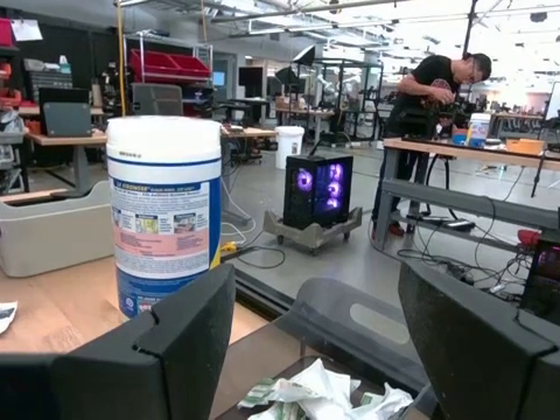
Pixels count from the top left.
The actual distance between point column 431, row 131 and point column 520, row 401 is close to 8.0 feet.
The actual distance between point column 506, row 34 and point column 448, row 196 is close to 11.9 feet.
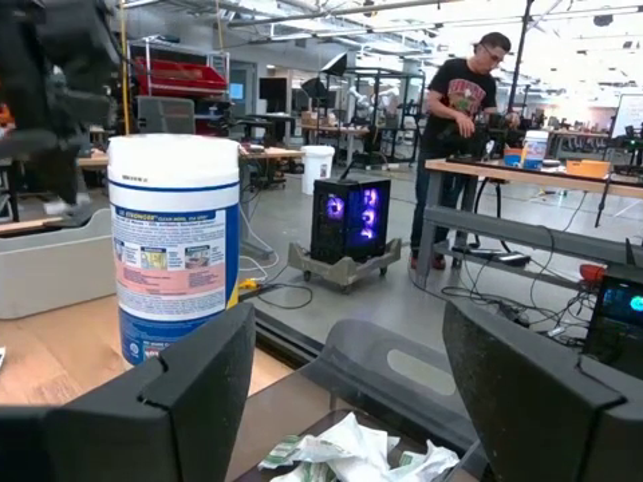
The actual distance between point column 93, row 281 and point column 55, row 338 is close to 0.3 feet.
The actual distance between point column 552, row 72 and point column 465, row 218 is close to 9.9 feet.
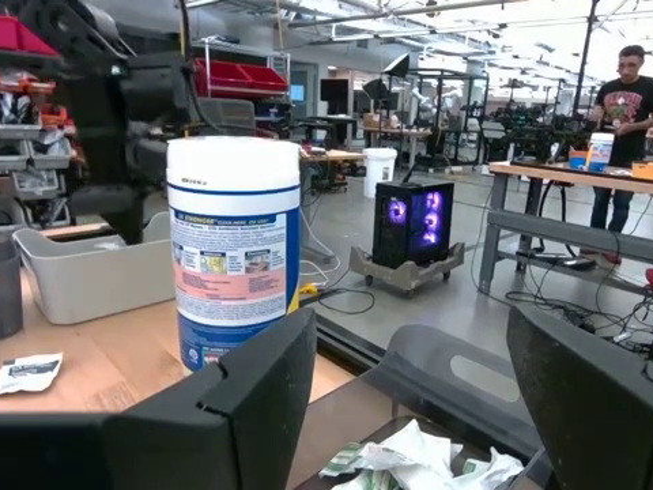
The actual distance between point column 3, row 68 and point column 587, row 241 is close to 9.8 feet.
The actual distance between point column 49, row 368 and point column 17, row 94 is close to 8.0 feet.
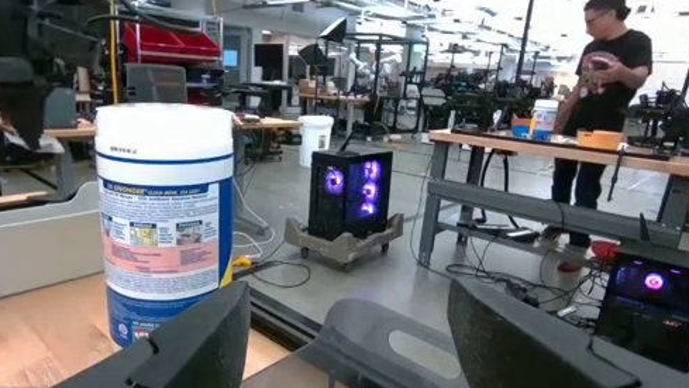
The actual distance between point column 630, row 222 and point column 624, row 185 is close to 7.7 feet.
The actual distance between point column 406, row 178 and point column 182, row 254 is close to 13.8 feet.
